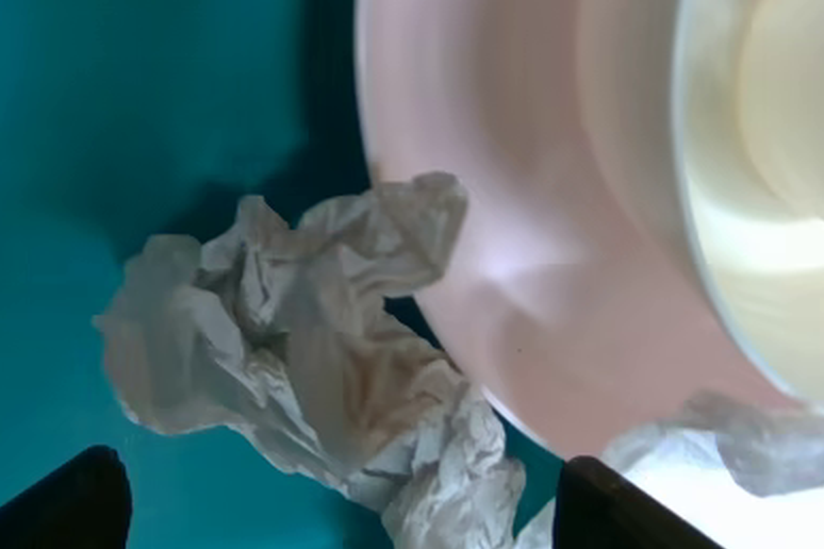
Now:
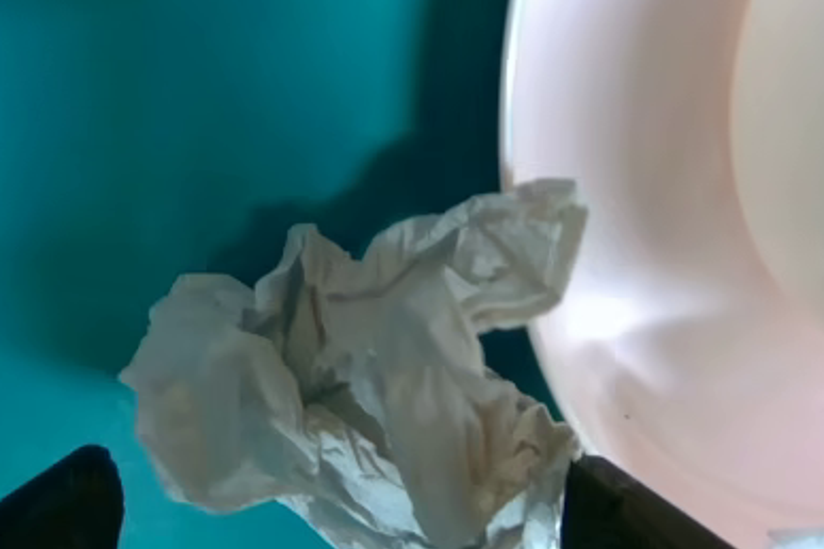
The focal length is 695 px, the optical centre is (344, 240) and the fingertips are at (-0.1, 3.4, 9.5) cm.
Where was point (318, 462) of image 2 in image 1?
[264, 398]
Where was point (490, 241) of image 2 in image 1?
[392, 222]
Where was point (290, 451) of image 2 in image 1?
[238, 388]
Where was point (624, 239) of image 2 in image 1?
[505, 204]
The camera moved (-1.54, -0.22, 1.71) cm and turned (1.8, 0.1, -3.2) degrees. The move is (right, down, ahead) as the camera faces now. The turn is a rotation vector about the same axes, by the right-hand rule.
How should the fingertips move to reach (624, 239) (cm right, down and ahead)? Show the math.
Match in image 1: (505, 204)
Lens distortion: small
With the camera's turn undone = (505, 204) rotated by (-1.8, -0.1, 3.2) degrees = (505, 235)
Parallax in x = 505 - 624 = -119 px
Pixels from centre = 505 - 344 = 161 px
Depth = (focal length * move right - pixels from centre * move ahead) / parallax = (695 * (-1.54) - 161 * 1.71) / (-119) = (-1070.3 - 275.31) / (-119) = -1345.61 / (-119) = 11.3 cm
Right of the camera = (x - centre x) * depth / focal length = (624 - 344) * 11.3 / 695 = 4.6 cm
Down from the camera = (y - centre y) * depth / focal length = (239 - 240) * 11.3 / 695 = 0.0 cm
Offset = (right, down, depth) - fingertips = (4.6, 0.0, 11.3) - (-0.1, 3.4, 9.5) = (4.7, -3.4, 1.8) cm
Would closing now pinch that exact spot? no
